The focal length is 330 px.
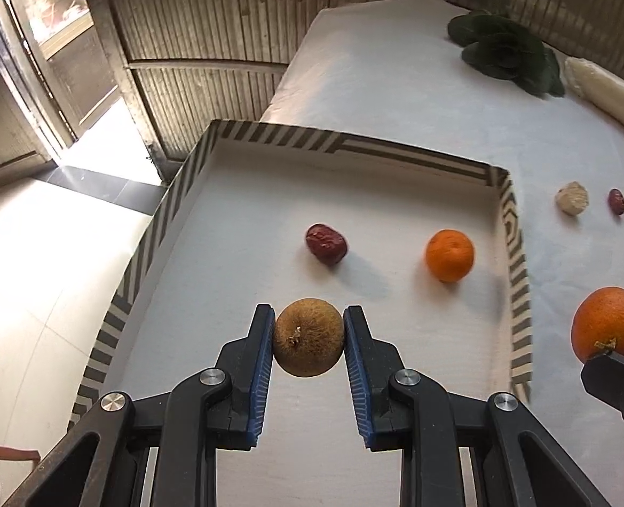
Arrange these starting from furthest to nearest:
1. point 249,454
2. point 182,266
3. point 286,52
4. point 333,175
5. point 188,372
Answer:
point 286,52
point 333,175
point 182,266
point 188,372
point 249,454

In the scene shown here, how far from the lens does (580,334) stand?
90mm

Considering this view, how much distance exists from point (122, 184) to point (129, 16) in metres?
0.830

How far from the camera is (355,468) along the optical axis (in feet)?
0.480

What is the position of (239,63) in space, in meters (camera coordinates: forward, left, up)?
(0.708, 0.181, 0.471)

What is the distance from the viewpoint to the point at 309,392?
0.549ft

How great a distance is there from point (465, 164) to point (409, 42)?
0.269 metres

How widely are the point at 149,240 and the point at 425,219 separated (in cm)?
18.1

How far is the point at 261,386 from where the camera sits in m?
0.084

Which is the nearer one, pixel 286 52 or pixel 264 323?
pixel 264 323

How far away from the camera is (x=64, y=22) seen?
1000 mm

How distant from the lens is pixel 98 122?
4.968ft

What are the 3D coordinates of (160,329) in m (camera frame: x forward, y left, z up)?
(0.181, 0.091, -0.047)

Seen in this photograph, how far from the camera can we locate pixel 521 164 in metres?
0.253

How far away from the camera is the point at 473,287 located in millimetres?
196

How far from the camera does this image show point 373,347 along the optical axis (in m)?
0.094

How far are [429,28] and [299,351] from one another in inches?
19.81

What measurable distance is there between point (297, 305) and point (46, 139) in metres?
1.865

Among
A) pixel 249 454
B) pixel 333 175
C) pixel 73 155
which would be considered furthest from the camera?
pixel 73 155

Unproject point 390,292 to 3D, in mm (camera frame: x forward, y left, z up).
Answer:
(195, -48, -24)

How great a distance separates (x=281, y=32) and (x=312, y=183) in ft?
1.901

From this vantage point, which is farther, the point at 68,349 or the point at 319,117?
the point at 68,349

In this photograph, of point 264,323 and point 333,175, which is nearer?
point 264,323
